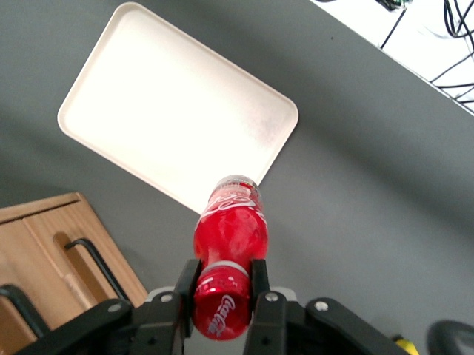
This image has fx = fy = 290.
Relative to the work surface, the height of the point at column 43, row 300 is 208 mm.
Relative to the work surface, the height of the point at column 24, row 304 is 244 mm.
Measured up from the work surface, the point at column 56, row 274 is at 170 mm.
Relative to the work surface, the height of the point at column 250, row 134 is 0 mm.
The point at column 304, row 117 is 0 mm above the work surface.
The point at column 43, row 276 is 189 mm above the work surface.
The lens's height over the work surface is 540 mm.
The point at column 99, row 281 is 117 mm above the work surface.
